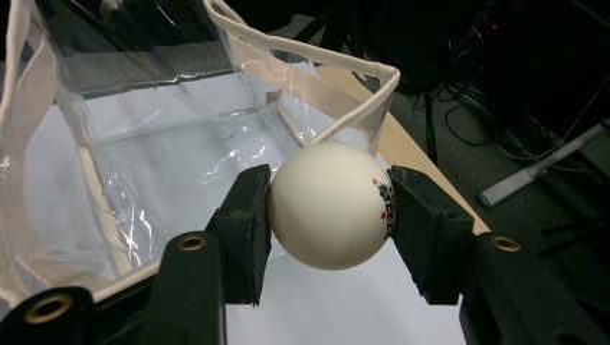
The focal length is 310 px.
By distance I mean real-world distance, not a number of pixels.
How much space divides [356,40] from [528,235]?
109.7 centimetres

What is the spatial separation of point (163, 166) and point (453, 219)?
34.4cm

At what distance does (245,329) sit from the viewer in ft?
0.927

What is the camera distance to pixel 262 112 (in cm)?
43.0

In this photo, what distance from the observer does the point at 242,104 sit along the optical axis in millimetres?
430

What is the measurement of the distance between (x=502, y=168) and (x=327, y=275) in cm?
144.9

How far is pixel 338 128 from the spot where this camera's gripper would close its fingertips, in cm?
7.4

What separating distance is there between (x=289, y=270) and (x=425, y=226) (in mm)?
268

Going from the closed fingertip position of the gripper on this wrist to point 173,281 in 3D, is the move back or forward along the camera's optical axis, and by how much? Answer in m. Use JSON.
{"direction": "back", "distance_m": 0.056}

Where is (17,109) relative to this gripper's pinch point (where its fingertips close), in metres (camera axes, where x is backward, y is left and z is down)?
(-0.066, 0.174, -0.042)

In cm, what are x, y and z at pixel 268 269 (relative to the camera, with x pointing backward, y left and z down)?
(-31.8, 3.7, 9.9)

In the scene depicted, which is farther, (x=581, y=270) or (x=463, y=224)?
(x=581, y=270)

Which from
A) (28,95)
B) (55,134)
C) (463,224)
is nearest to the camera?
(463,224)

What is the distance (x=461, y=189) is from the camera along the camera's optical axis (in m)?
1.328

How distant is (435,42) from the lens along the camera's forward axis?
1381 mm

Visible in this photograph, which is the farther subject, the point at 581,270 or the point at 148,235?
the point at 581,270

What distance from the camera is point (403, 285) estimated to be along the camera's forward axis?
34.4 cm

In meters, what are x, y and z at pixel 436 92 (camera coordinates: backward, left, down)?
(-1.660, -0.703, -0.423)

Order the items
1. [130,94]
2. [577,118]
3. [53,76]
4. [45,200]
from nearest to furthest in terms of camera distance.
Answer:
1. [53,76]
2. [45,200]
3. [130,94]
4. [577,118]

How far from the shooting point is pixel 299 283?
0.317 meters

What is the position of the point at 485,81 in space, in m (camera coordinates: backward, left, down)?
(-1.686, -0.982, -0.493)

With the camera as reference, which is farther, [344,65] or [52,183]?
[52,183]

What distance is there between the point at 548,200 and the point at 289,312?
1.570 meters

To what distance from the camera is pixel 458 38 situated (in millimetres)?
1571

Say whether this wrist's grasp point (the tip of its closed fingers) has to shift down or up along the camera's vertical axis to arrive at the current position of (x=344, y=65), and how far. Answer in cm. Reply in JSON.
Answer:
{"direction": "up", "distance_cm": 8.2}

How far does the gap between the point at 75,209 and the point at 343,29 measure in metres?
1.380

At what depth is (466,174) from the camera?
54.40 inches
